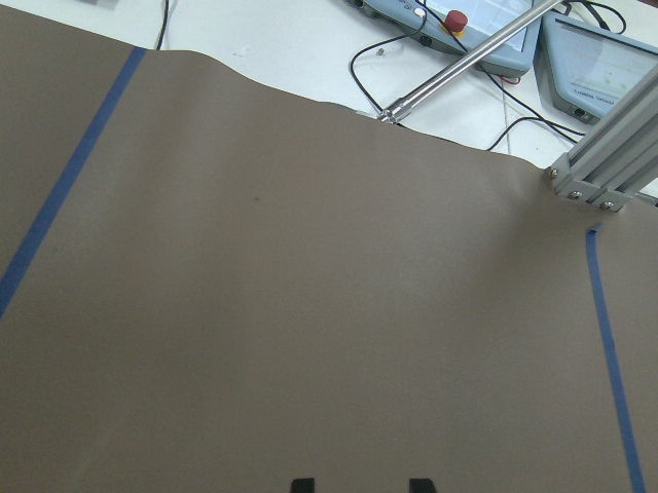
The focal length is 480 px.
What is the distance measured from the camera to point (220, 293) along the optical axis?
298 mm

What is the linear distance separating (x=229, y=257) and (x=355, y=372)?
10.9cm

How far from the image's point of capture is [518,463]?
0.291 metres

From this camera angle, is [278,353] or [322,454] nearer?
[322,454]

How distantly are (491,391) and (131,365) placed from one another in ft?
0.729

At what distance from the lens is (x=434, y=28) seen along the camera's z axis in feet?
2.138

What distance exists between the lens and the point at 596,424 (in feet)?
1.048

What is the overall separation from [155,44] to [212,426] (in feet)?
1.507

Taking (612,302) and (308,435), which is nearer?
(308,435)

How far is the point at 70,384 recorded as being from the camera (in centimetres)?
25.0

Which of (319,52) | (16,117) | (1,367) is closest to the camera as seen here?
(1,367)

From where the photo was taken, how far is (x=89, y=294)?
0.908 feet

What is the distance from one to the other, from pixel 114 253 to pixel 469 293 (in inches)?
9.51

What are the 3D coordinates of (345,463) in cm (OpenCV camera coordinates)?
(0.9, 11.9, 26.5)

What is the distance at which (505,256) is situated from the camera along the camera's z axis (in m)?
0.375

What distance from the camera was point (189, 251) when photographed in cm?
30.7

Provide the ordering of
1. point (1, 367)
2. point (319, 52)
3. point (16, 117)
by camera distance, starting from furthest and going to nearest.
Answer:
point (319, 52) → point (16, 117) → point (1, 367)

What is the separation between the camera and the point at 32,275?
27.3 cm

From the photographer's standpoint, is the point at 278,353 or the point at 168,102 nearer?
the point at 278,353

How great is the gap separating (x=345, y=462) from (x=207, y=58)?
1.071ft

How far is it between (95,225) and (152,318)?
74 millimetres

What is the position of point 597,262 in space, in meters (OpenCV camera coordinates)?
(0.223, 0.011, 0.397)

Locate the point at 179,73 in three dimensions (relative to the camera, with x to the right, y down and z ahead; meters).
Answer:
(-0.120, -0.141, 0.383)
